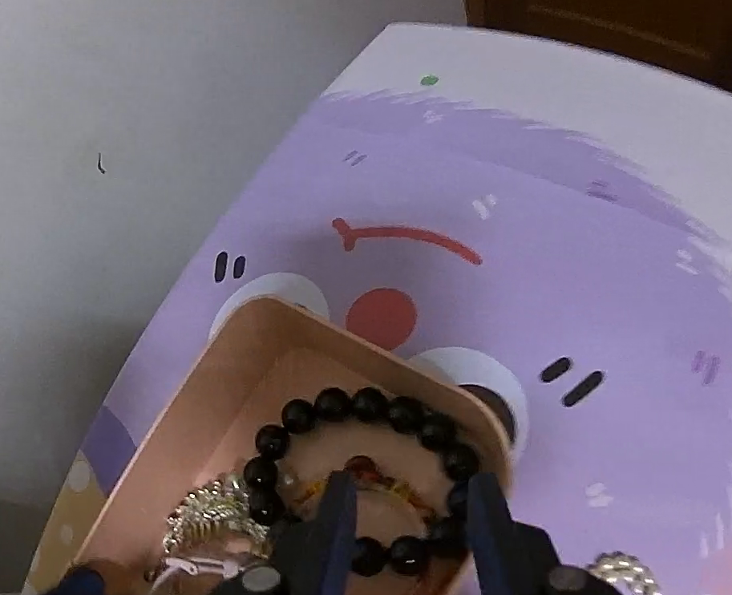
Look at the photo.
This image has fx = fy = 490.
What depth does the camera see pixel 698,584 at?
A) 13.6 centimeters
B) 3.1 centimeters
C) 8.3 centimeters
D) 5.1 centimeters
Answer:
A) 13.6 centimeters
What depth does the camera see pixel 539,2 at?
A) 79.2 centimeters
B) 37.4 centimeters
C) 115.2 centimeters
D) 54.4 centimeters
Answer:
C) 115.2 centimeters
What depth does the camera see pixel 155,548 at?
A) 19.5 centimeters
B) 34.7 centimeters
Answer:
A) 19.5 centimeters
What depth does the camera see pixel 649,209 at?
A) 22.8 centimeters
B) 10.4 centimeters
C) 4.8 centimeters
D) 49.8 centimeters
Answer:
A) 22.8 centimeters
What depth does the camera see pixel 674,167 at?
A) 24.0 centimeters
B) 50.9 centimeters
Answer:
A) 24.0 centimeters
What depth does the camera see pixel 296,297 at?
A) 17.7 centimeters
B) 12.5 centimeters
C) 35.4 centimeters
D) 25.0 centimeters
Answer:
D) 25.0 centimeters
